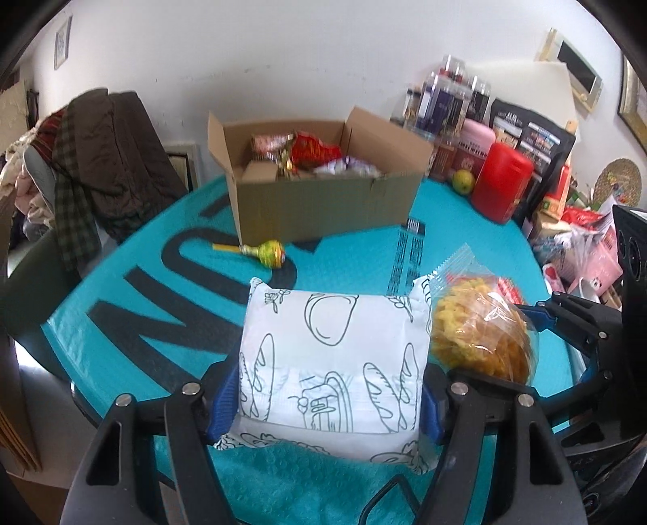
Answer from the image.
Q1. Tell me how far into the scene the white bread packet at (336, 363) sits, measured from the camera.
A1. Maybe 7.7 centimetres.

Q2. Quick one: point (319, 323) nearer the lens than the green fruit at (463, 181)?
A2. Yes

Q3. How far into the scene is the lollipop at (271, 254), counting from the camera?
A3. Close to 24.2 centimetres.

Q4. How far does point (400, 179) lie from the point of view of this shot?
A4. It's about 26.7 centimetres away.

